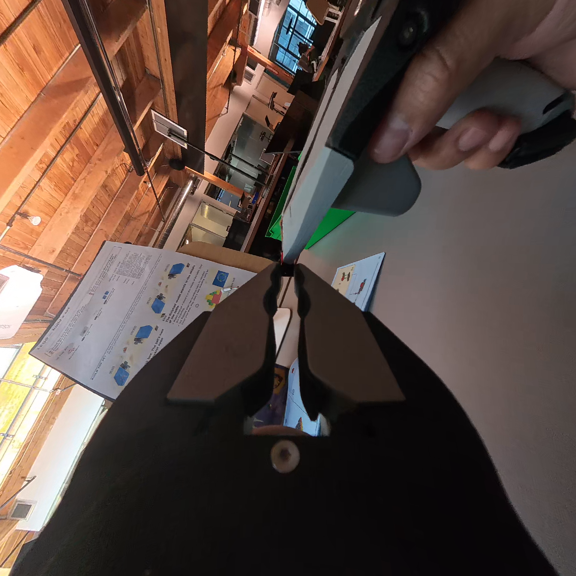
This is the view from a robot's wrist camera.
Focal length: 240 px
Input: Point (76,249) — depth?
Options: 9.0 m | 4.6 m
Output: 4.6 m
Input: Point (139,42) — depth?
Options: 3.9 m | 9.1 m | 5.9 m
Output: 3.9 m
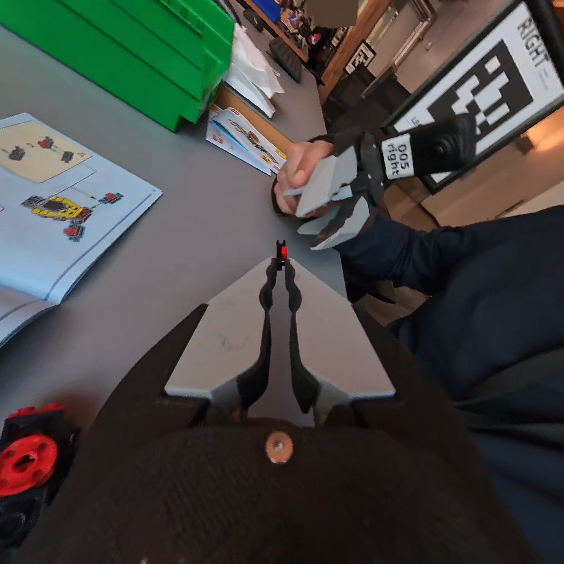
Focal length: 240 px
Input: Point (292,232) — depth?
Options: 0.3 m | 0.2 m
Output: 0.3 m
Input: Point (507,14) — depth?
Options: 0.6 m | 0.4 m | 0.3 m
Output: 0.4 m
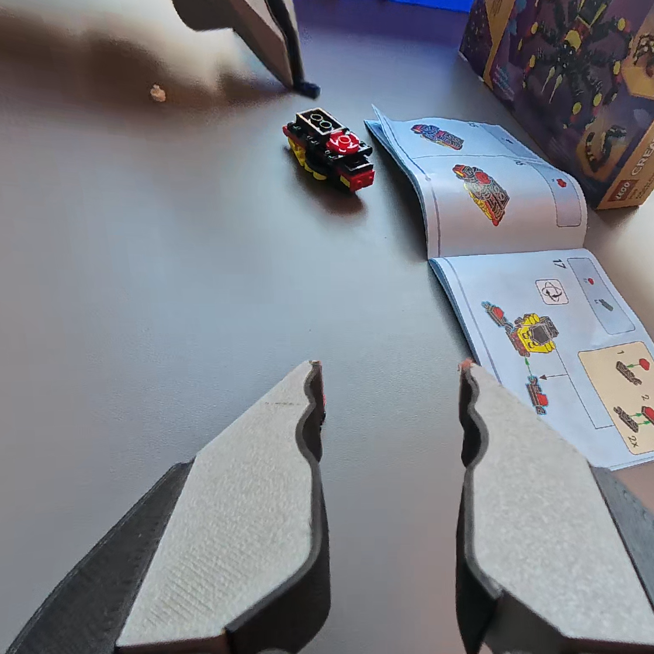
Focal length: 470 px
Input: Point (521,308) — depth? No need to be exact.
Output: 0.2 m.
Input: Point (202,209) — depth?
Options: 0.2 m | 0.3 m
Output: 0.3 m
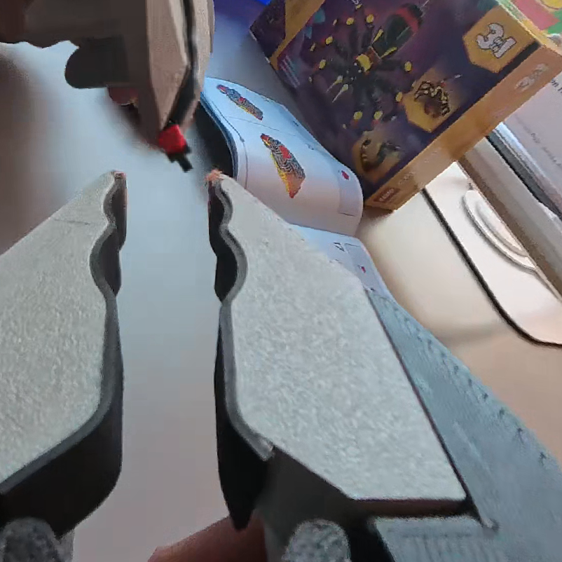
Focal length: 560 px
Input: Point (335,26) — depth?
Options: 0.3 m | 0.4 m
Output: 0.4 m
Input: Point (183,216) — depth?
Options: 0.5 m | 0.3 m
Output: 0.3 m
